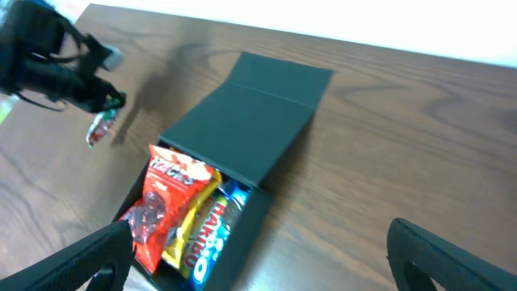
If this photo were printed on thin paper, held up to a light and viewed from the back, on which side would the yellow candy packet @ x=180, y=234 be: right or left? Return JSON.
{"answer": "right"}
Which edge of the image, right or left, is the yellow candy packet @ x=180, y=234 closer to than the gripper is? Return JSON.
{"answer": "left"}
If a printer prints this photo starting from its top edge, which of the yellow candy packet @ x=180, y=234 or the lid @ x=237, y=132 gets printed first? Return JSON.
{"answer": "the lid"}
